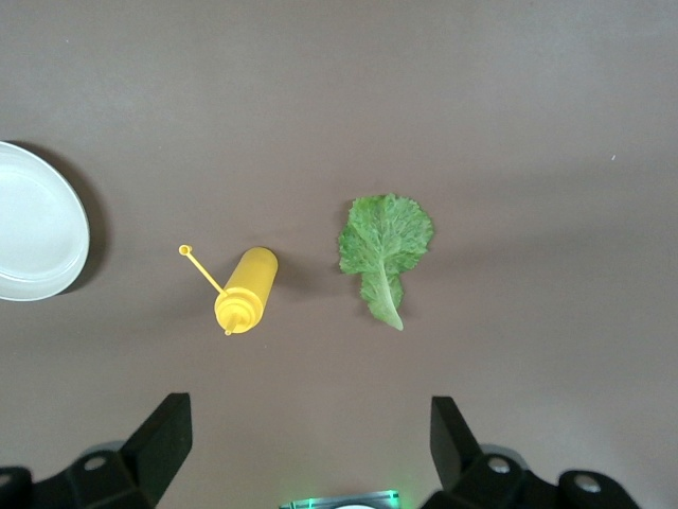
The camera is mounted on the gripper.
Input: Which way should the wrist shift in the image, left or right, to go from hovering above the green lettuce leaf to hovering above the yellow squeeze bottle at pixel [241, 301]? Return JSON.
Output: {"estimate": "left"}
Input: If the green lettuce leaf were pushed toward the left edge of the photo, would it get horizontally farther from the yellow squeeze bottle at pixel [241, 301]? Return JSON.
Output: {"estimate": "no"}
